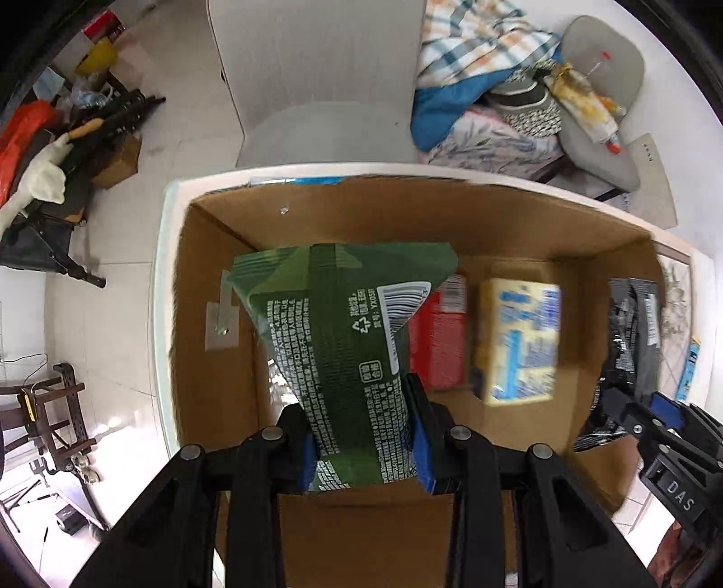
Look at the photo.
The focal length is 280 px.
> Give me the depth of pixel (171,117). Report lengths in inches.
37.0 in
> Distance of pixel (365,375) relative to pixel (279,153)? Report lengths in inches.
22.2 in
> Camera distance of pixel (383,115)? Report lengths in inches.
20.0 in
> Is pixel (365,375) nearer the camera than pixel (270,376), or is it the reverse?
pixel (365,375)
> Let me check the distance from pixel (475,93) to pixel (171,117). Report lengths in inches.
57.3 in
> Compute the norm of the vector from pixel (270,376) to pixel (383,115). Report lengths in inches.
22.7 in
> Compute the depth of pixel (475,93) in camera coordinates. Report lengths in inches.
18.8 in
